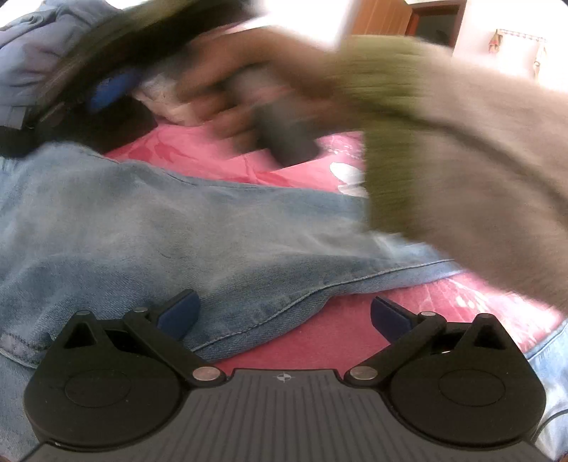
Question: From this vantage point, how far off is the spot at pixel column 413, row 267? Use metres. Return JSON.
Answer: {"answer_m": 0.223}

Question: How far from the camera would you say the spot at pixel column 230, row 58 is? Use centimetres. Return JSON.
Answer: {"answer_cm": 12.8}

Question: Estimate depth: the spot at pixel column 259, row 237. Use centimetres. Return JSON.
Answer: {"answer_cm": 19.4}

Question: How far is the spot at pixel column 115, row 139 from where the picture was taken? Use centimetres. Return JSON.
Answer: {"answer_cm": 30.1}

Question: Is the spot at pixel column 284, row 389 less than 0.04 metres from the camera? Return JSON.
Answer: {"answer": false}

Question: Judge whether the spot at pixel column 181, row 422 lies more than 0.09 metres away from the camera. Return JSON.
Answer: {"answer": false}

